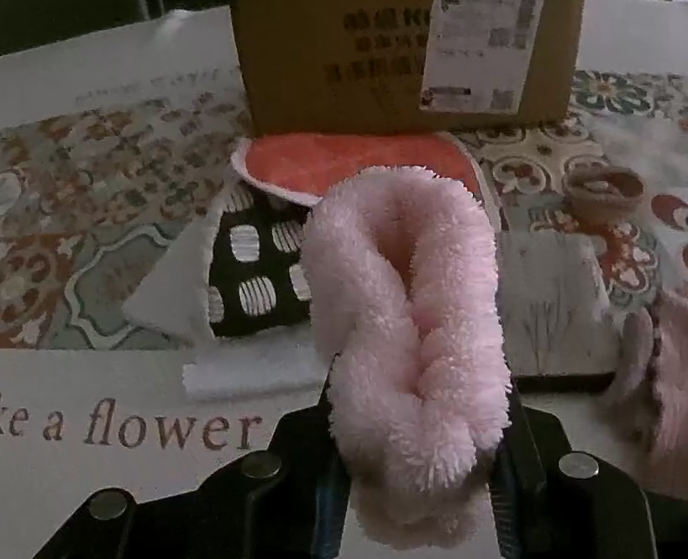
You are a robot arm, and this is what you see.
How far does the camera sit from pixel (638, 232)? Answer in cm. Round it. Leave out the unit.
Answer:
28
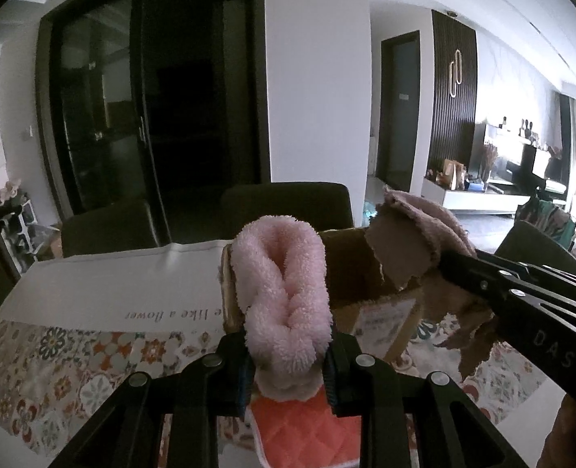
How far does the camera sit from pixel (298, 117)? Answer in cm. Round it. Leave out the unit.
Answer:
128
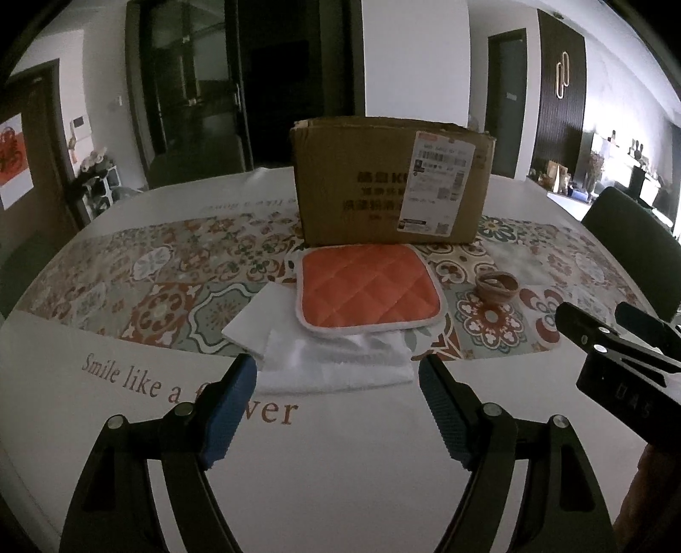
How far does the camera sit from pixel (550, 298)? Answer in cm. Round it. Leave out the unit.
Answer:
25
